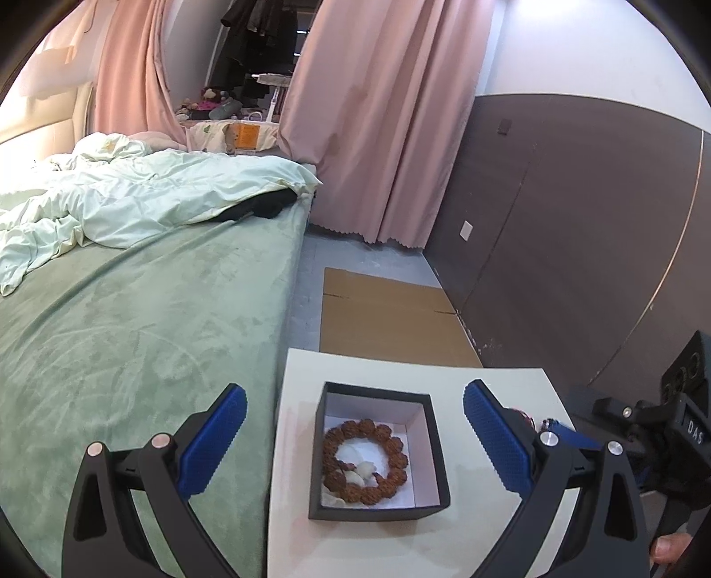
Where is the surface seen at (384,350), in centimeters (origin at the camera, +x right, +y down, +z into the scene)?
(11.0, 17.6, 104.3)

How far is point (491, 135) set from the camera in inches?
44.69

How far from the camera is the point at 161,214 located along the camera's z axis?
473mm

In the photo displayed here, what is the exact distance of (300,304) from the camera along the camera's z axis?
114.6 centimetres

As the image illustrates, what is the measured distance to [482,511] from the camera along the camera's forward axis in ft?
0.673

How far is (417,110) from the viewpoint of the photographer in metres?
1.235

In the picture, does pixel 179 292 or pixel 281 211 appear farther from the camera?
pixel 281 211

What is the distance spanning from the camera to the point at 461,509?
0.208m

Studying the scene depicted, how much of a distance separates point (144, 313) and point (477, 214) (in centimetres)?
142.5

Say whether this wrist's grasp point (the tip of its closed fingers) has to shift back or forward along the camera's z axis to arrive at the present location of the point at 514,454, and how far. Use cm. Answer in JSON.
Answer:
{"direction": "back", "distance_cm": 6.5}

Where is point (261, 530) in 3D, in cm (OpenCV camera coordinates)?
(-8.0, 19.1, 16.1)

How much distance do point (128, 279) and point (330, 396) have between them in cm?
40.1

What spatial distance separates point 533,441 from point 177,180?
3.233ft

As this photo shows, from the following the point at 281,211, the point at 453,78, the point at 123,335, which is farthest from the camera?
the point at 453,78

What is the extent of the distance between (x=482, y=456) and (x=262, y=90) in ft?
10.486

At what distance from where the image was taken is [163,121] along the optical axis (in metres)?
1.095

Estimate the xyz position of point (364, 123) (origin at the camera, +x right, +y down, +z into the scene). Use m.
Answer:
(0.046, -0.992, 1.263)

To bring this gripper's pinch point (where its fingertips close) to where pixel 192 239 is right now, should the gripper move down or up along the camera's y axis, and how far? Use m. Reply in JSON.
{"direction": "up", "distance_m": 0.169}

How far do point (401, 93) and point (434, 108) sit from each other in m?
0.207

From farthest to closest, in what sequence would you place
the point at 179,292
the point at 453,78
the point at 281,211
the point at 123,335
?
the point at 453,78, the point at 281,211, the point at 179,292, the point at 123,335

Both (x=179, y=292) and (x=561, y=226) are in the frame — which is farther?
(x=561, y=226)

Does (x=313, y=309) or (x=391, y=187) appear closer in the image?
(x=313, y=309)

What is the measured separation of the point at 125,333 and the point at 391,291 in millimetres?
1237

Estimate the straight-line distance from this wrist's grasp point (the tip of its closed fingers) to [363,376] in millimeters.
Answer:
209

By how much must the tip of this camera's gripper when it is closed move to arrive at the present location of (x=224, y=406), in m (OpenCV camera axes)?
(-0.049, 0.004, -0.041)

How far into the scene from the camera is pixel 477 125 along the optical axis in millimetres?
1262

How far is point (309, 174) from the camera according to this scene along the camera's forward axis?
0.775 m
